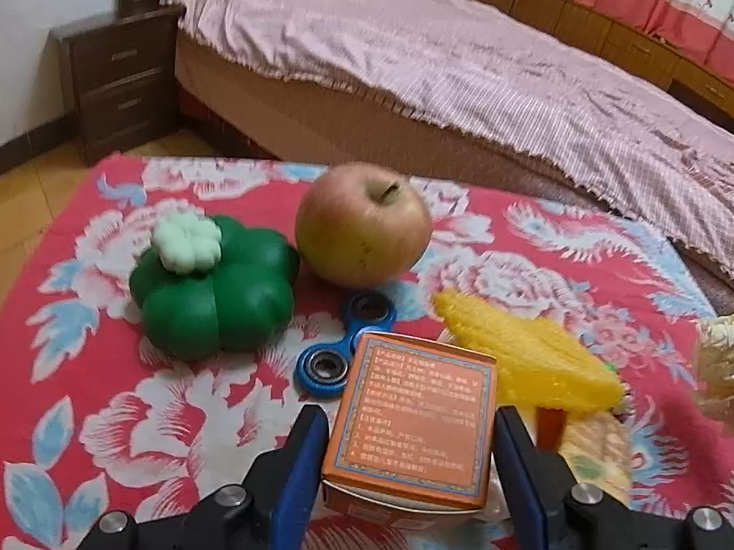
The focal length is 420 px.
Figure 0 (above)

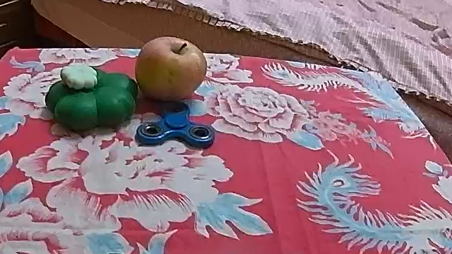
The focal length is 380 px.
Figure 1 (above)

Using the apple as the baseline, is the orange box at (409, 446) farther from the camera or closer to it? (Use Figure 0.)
closer
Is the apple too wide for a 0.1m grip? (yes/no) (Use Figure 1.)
no
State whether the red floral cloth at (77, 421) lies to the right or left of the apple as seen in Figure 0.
left
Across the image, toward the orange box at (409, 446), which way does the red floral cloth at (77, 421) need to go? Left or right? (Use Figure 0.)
right
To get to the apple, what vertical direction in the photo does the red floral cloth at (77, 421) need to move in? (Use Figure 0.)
up
